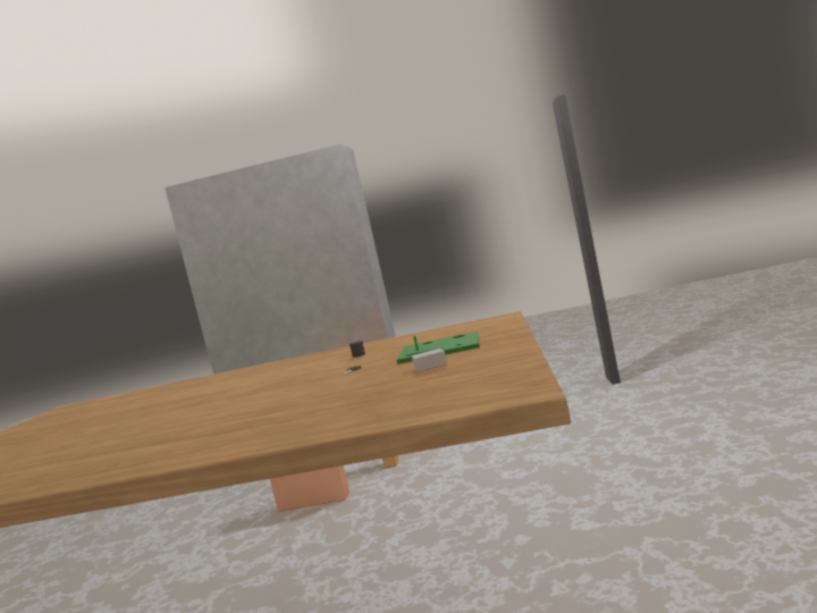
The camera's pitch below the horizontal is 6°.
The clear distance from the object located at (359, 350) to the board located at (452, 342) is 9 cm.
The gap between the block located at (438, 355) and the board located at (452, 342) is 5 cm.
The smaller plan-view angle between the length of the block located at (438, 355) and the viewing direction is 80°.
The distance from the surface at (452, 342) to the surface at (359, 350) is 20 cm.
